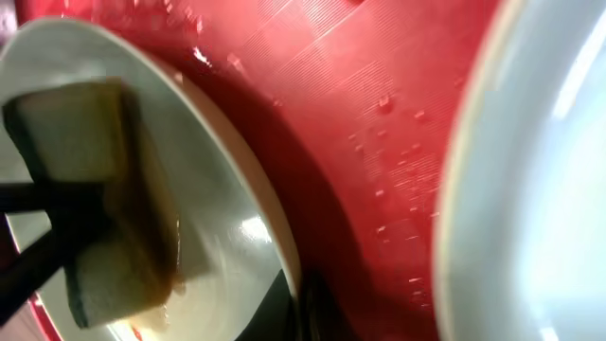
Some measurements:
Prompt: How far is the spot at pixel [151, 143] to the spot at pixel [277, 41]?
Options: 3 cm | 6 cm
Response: 6 cm

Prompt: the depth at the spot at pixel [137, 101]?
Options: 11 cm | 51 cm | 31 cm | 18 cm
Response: 11 cm

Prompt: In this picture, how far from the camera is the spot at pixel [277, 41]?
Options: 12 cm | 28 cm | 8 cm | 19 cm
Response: 8 cm

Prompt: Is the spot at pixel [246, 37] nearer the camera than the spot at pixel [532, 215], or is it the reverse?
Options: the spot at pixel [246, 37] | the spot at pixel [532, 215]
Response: the spot at pixel [532, 215]

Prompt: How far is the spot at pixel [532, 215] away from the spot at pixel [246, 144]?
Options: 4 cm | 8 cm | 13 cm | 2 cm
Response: 8 cm

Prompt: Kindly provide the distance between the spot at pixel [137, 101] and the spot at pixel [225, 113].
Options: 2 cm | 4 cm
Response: 4 cm

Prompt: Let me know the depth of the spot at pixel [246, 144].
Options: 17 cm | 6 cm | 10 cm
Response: 10 cm

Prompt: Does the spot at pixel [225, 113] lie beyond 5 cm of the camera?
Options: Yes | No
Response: Yes

